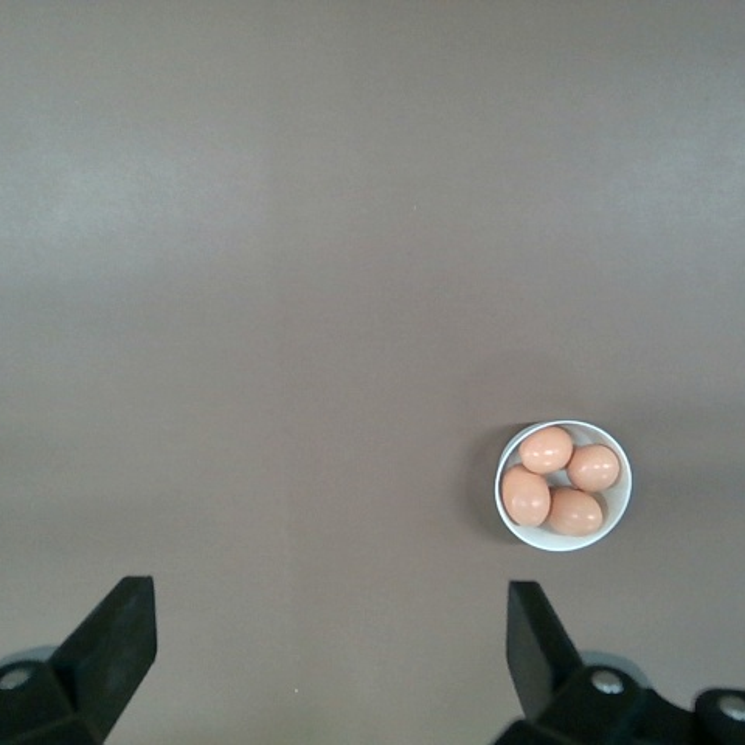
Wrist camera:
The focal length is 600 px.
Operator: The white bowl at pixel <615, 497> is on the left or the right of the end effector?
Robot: Right
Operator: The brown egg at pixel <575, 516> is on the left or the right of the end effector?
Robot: Right
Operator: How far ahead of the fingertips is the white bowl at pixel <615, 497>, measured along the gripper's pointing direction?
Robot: Approximately 0.359 m
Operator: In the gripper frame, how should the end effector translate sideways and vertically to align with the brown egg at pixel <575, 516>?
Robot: Right: 0.185 m; down: 0.102 m
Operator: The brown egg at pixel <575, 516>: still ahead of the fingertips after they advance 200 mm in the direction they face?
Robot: Yes
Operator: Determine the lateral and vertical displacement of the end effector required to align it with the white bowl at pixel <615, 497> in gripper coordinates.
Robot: Right: 0.227 m; down: 0.092 m
